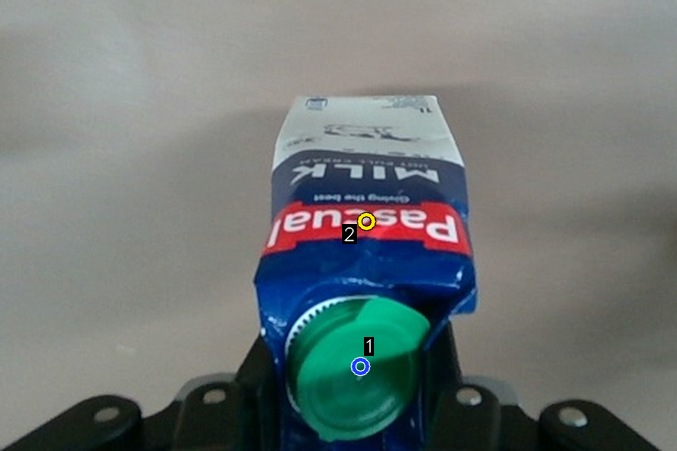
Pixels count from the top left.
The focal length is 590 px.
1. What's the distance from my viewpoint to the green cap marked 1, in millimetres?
128 mm.
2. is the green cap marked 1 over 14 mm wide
Yes.
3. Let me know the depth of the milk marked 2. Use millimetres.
147 mm.
